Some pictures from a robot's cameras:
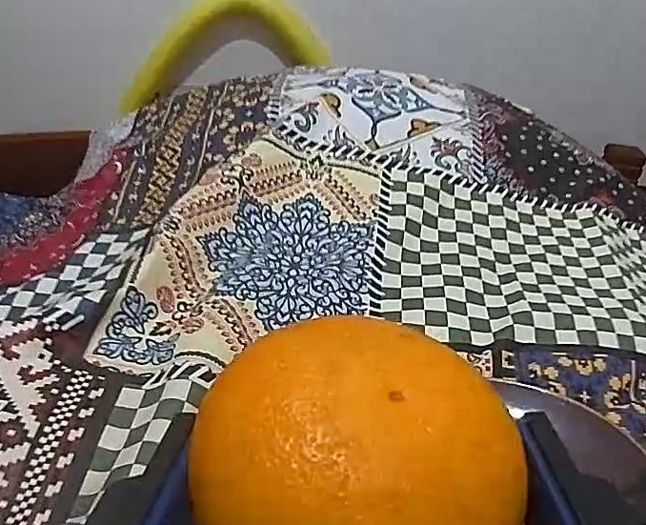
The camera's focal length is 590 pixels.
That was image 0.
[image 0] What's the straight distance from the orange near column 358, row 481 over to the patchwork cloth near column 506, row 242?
15.9 inches

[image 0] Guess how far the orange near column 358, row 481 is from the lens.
3.2 inches

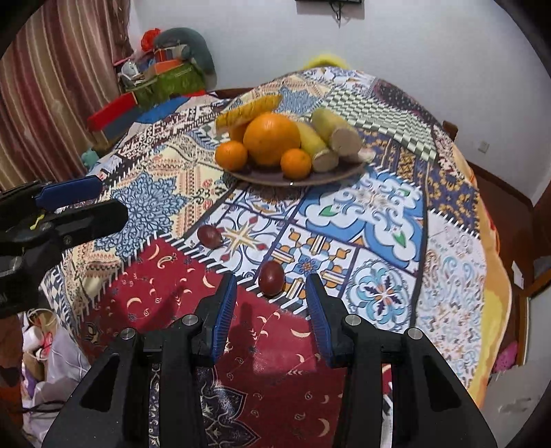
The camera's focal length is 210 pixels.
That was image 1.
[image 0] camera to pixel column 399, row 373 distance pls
3.7 inches

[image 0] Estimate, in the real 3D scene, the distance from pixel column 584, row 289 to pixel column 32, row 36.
53.0 inches

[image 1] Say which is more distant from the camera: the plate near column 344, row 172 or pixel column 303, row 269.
the plate near column 344, row 172

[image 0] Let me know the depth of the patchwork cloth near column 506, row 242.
17.9 inches

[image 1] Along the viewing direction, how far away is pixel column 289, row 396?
4.0 inches

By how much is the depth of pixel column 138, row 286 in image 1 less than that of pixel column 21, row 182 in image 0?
23.8 inches

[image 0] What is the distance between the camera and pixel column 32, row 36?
48.2 inches

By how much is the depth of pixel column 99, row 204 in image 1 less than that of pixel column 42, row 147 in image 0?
26.4 inches

